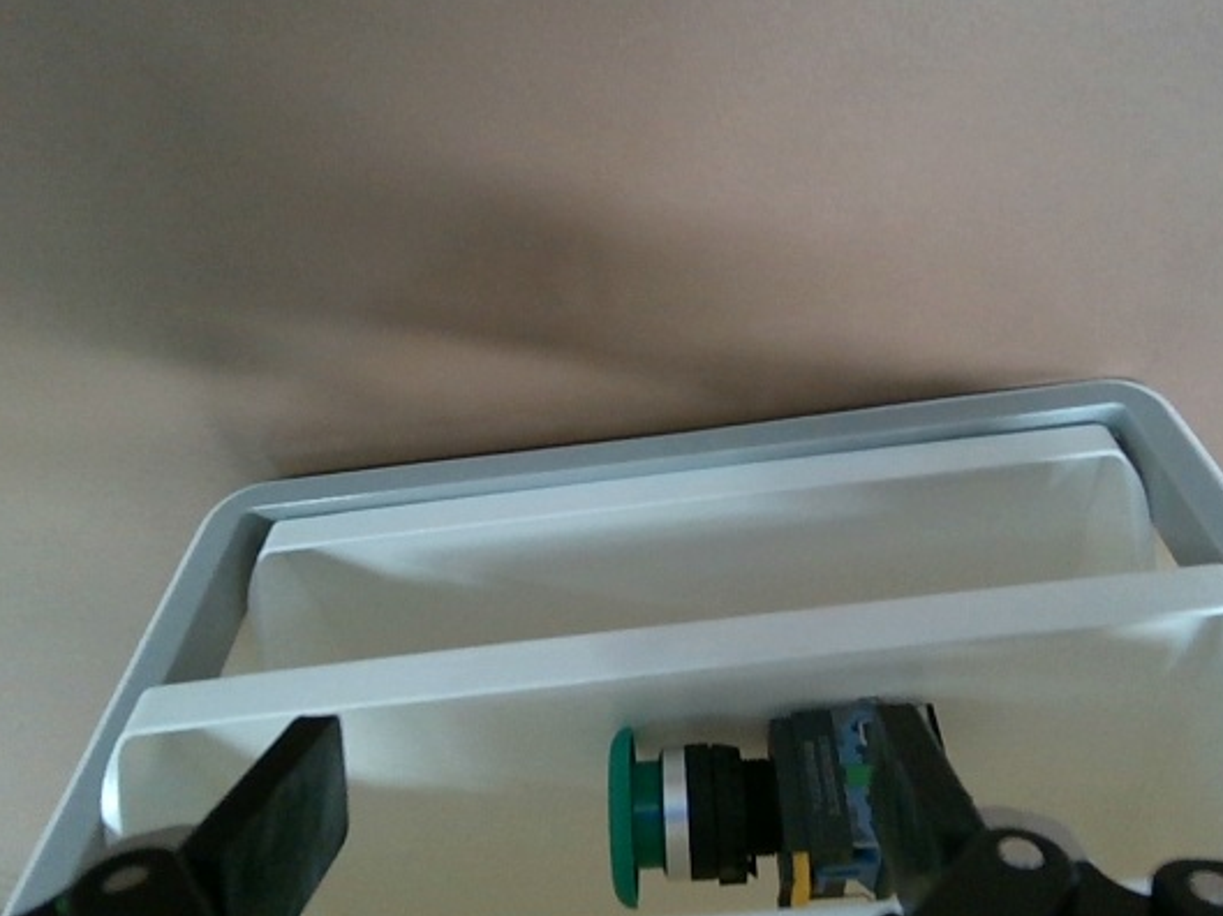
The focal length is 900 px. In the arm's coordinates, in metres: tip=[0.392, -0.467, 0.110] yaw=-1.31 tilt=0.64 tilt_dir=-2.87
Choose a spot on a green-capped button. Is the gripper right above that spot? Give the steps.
Green-capped button: at (710, 822)
Going straight down, the gripper lands at: (625, 338)
Gap right in the image ≈ 0.018 m
Gap up in the image ≈ -0.042 m
Image right, in the arm's axes = (cos(yaw), sin(yaw)) = (cos(-1.31), sin(-1.31)) = (0.258, -0.966)
Image up, in the arm's axes = (-sin(yaw), cos(yaw)) = (0.966, 0.258)
Move = gap right × image right + gap up × image up = 0.018 × (0.258, -0.966) + (-0.042) × (0.966, 0.258) = (-0.036, -0.028) m
Target = tip + move = (0.392, -0.467) + (-0.036, -0.028) = (0.356, -0.495) m
Distance to move = √((-0.036)² + (-0.028)²) = 0.046 m
Lined up (within 0.02 m)? 0.046 ≥ 0.02, so no
